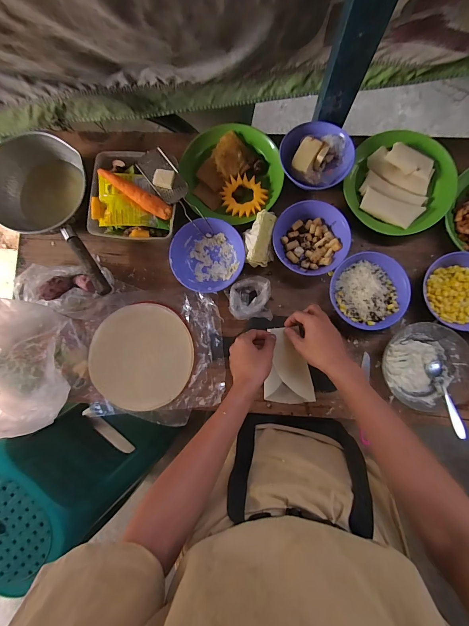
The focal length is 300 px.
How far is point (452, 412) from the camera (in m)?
0.533
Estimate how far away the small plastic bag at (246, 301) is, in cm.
58.0
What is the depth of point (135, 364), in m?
0.586
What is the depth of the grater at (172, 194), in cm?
55.9
